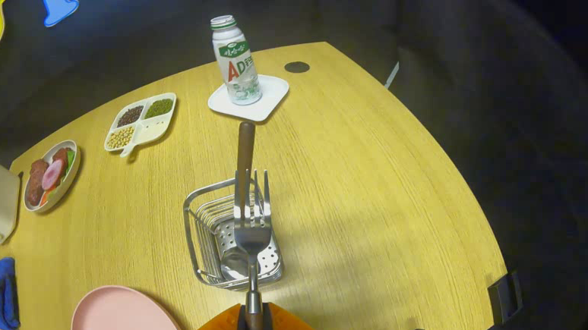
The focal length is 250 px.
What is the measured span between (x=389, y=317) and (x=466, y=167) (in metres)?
0.476

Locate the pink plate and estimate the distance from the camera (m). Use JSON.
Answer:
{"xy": [121, 329], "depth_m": 0.187}

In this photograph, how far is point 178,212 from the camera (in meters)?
0.309

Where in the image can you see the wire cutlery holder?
(229,238)

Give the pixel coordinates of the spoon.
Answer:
(245,155)

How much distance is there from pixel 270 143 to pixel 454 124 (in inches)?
17.93

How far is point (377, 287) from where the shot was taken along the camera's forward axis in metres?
0.234

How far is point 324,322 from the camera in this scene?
212mm

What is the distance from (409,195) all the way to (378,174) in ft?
0.178

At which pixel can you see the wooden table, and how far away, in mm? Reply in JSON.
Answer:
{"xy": [372, 193], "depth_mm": 313}

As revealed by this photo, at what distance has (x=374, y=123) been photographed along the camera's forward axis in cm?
40.0

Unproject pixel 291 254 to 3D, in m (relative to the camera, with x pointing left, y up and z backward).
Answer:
(0.001, -0.115, -0.264)

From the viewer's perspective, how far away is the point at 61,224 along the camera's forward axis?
294 millimetres

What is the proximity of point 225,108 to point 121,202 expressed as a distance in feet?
0.864

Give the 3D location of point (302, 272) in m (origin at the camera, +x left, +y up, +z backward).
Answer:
(-0.013, -0.134, -0.249)

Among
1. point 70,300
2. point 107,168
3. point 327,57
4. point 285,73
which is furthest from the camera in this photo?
point 327,57

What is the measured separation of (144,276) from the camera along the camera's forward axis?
24.6 centimetres

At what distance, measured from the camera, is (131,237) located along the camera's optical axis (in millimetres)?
283

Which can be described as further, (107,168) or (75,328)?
(107,168)

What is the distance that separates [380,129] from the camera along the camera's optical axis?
390mm

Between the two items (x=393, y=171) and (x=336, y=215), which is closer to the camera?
(x=336, y=215)
